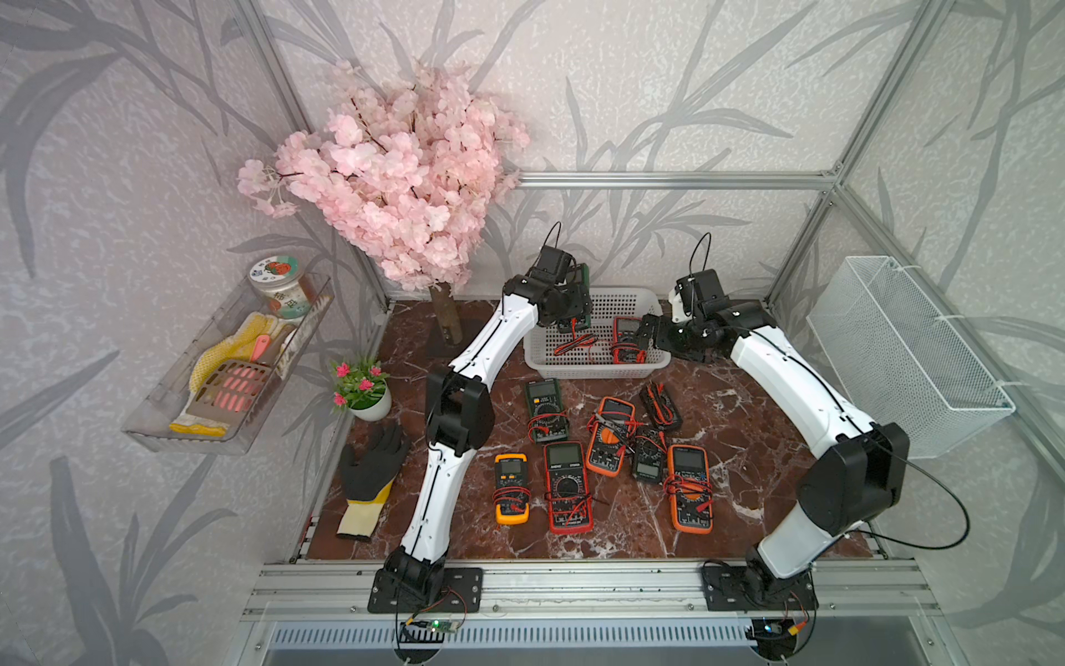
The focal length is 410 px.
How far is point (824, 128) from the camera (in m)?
0.893
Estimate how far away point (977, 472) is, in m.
0.666
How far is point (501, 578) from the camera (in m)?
0.771
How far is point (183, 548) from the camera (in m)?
0.621
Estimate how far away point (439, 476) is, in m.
0.631
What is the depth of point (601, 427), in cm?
91.3
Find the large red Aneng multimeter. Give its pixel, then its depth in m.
(570, 506), 0.811 m
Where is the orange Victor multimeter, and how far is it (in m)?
(614, 419), 0.916 m
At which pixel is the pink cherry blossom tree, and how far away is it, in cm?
(416, 164), 60.5 cm
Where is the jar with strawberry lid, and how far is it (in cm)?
(279, 278), 70.1 cm
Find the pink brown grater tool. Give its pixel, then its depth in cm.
(229, 394), 60.9 cm
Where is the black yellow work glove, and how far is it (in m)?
(368, 473), 0.868 m
